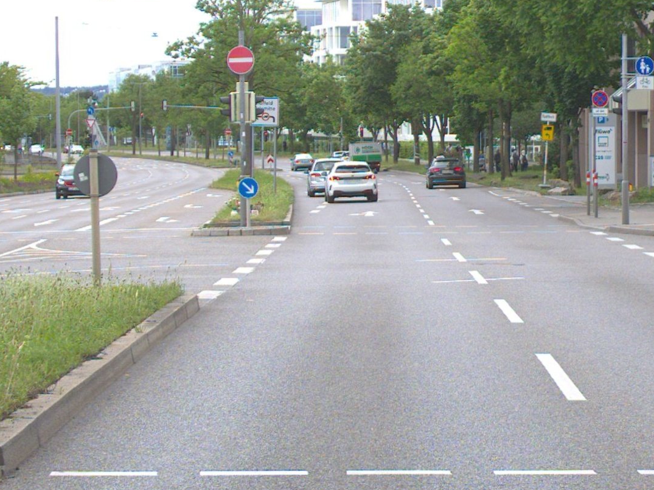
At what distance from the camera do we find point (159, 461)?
1062 centimetres

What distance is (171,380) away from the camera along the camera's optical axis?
14154 mm

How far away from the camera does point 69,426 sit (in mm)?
11416

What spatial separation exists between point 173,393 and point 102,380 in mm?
711

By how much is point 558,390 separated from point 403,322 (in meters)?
5.38

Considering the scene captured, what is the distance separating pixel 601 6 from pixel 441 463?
48.6 meters

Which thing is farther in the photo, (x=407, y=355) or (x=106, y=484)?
(x=407, y=355)

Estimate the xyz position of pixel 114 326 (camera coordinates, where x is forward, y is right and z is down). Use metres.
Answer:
(15.82, -1.60, 0.61)

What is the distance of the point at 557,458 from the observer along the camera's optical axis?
1067 cm

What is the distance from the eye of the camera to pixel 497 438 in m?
11.5

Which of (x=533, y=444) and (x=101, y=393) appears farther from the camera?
(x=101, y=393)

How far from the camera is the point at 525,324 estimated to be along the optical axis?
19088 mm

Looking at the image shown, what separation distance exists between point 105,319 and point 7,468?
631 cm

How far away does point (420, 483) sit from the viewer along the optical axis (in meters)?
9.89

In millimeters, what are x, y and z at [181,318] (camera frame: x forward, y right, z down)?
(17309, -1197, 606)

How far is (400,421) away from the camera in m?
12.1

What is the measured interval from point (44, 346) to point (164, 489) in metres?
4.02

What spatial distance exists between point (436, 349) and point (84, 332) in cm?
324

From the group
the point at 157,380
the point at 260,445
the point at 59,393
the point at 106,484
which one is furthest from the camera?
the point at 157,380

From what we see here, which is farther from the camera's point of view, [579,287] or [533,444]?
[579,287]

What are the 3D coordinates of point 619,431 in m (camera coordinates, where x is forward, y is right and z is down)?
(11.68, 1.64, 1.04)

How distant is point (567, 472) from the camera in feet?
33.8

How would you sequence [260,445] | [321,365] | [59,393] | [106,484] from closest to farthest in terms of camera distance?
[106,484] → [260,445] → [59,393] → [321,365]
